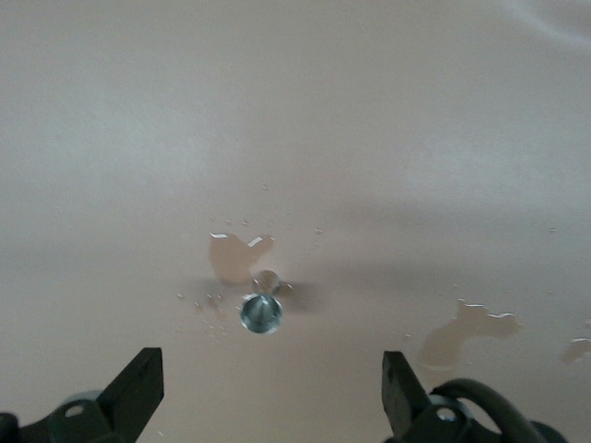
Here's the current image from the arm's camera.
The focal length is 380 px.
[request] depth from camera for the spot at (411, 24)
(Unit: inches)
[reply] Depth: 19.8 in.
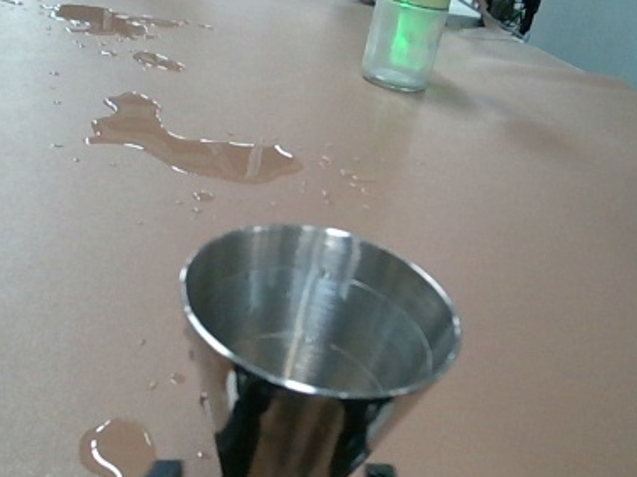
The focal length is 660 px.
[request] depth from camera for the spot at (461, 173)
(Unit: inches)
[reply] Depth: 20.2 in.
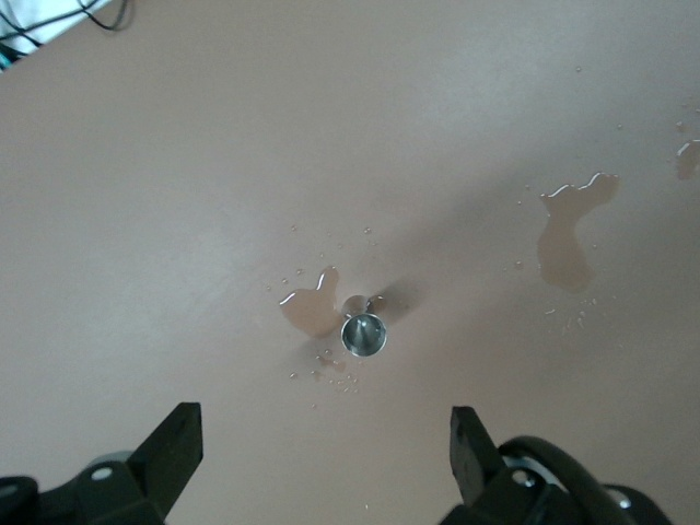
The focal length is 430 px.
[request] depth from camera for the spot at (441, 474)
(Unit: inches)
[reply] Depth: 23.6 in.
